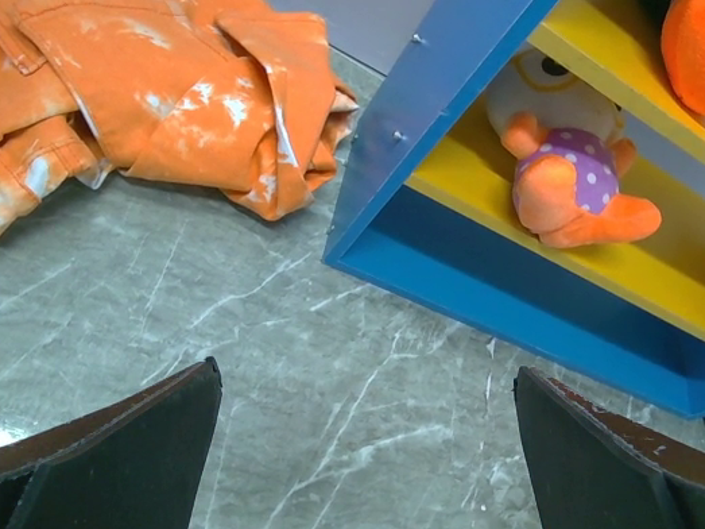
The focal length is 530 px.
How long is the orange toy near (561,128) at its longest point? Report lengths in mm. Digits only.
154
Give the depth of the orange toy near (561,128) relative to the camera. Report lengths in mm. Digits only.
383
